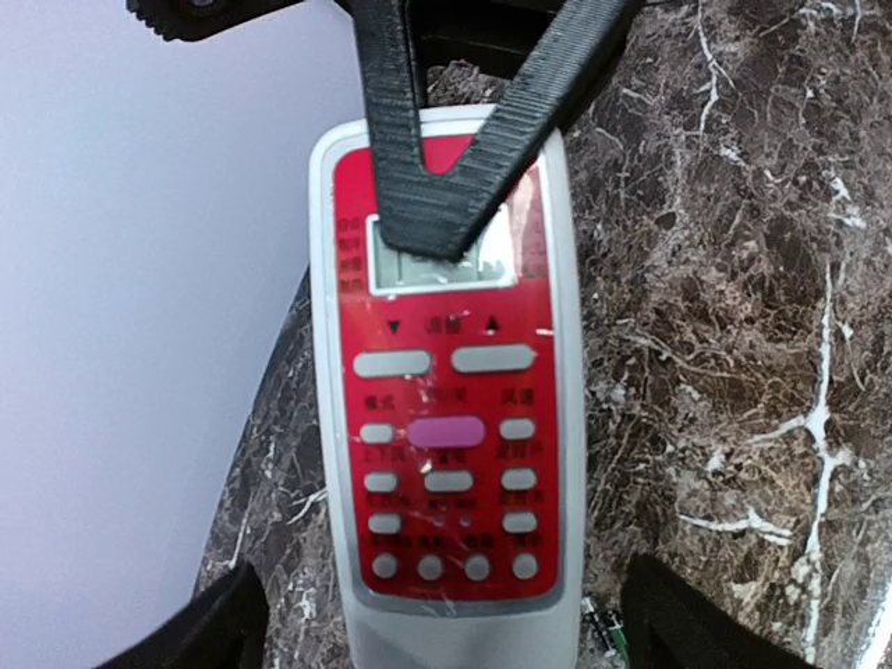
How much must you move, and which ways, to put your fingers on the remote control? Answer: 0cm right; 5cm up; 2cm forward.
